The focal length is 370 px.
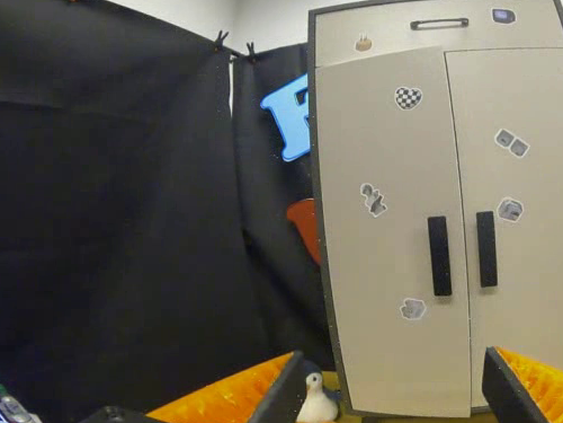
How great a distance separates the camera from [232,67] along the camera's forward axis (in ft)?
4.74

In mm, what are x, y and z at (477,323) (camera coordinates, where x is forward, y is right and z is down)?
(565, 340, 239)

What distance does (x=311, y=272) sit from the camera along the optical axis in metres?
1.43

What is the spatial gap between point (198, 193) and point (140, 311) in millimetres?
494

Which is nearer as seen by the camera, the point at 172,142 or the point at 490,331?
the point at 490,331

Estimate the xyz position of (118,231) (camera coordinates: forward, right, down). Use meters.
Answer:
(0.980, -0.482, 0.067)

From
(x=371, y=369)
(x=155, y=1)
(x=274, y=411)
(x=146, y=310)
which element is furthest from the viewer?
(x=155, y=1)

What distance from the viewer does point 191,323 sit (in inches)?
45.18

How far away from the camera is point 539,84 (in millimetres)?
495

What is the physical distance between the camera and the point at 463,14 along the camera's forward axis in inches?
22.23

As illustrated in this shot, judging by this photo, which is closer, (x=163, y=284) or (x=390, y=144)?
(x=390, y=144)

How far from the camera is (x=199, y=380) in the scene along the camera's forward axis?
1.11 metres

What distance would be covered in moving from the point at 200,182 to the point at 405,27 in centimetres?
88.3

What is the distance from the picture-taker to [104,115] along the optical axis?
93.9 cm

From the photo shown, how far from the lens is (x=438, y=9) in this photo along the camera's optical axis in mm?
587

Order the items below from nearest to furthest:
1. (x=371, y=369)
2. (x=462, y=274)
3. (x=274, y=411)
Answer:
(x=274, y=411) → (x=462, y=274) → (x=371, y=369)

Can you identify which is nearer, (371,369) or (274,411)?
(274,411)

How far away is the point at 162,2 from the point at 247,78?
0.70 m

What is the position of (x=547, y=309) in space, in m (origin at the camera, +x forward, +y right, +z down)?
(0.515, 0.469, 0.218)

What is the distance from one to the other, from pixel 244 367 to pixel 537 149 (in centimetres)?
128.2

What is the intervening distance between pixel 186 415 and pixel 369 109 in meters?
0.61

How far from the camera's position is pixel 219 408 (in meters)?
0.10

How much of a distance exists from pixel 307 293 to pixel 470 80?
1.12m
